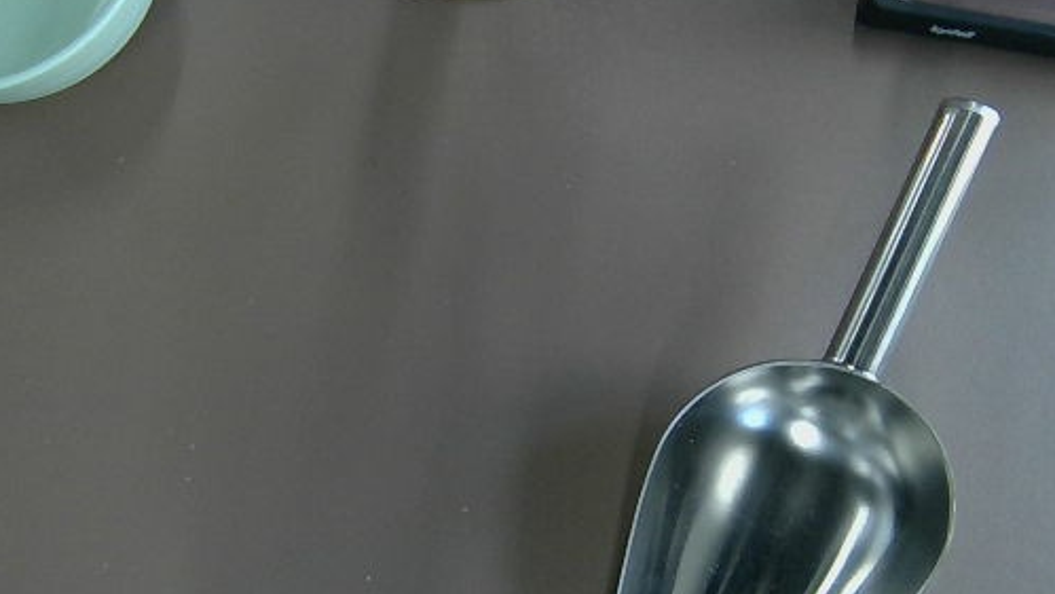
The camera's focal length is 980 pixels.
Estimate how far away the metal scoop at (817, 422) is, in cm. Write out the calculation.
Real span ≈ 7.6 cm
Edge pixels: (730, 377), (949, 491)
Apparent span = √((949 - 730)² + (491 - 377)²) = 247 px
Distance = focal length × real span / apparent span = 980 × 7.6 / 247 = 30.2 cm
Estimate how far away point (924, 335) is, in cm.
35.5
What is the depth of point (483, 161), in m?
0.37
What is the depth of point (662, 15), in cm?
37.4
